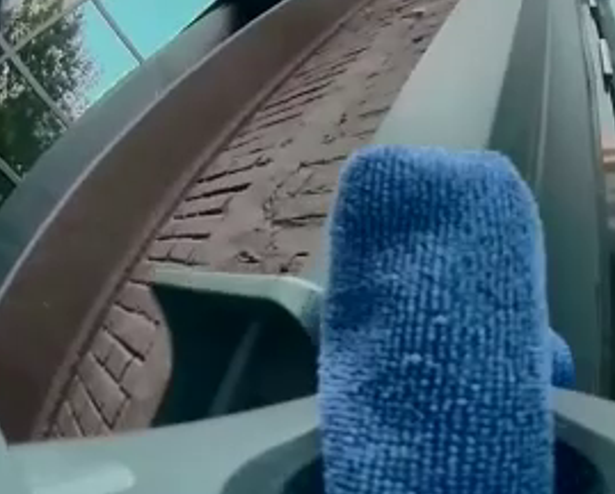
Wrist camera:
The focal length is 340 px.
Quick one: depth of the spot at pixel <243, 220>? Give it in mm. The depth is 668 mm.
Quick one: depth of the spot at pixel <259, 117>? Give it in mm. The depth is 1077 mm.
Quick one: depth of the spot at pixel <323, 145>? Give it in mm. The depth is 667 mm.
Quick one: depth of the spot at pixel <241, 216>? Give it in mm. The depth is 685 mm.
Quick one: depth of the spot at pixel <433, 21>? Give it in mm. The depth is 823 mm.
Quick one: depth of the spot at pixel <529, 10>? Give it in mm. The depth is 325 mm.
